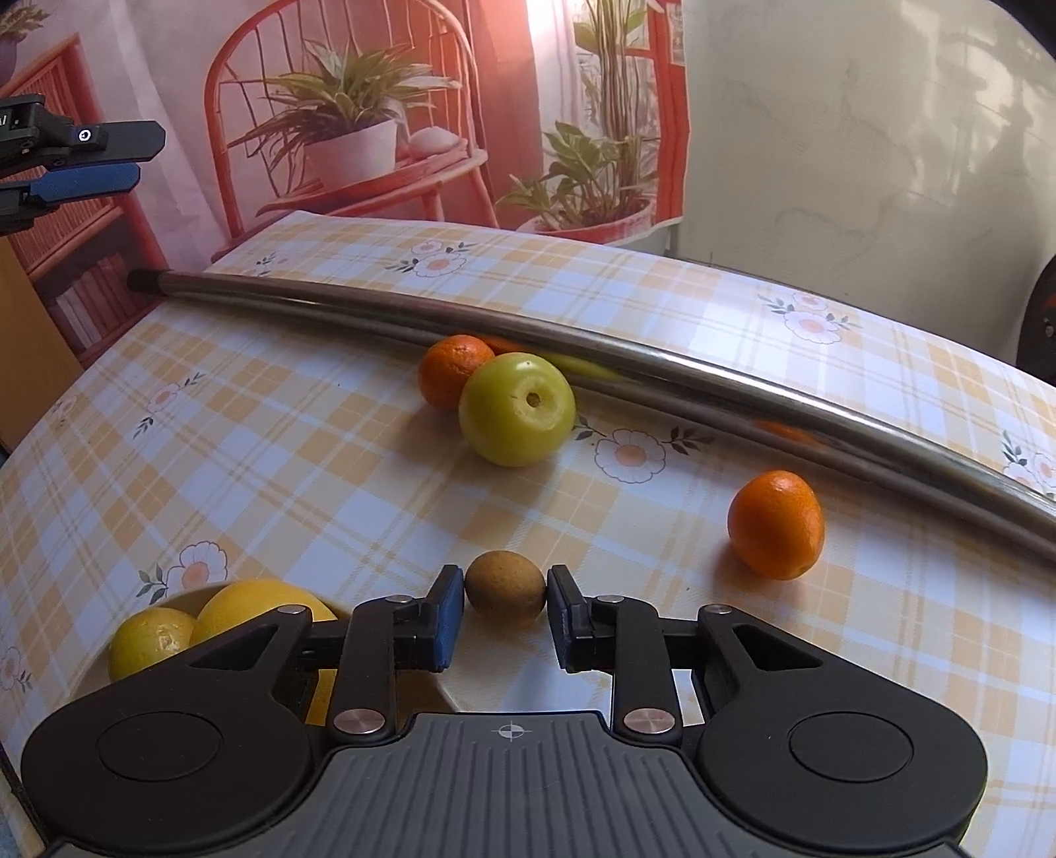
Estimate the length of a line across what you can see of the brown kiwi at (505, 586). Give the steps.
Real span ≈ 2.1 cm
Opposite edges: (489, 618), (522, 555)
Span in pixels = √((522 - 489)² + (618 - 555)²) = 71 px
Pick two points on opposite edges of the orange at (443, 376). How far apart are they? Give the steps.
Real span ≈ 3.7 cm
Opposite edges: (425, 401), (473, 336)
Span in pixels = √((473 - 425)² + (401 - 336)²) = 81 px
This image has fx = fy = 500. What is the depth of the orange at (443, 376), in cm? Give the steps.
Depth = focal length × real span / span in pixels = 500 × 3.7 / 81 = 22.8 cm
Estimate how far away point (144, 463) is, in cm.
25.5
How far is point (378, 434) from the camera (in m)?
0.240
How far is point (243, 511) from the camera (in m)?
0.219
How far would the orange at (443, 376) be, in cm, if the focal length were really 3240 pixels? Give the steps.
Depth = focal length × real span / span in pixels = 3240 × 3.7 / 81 = 148.0 cm
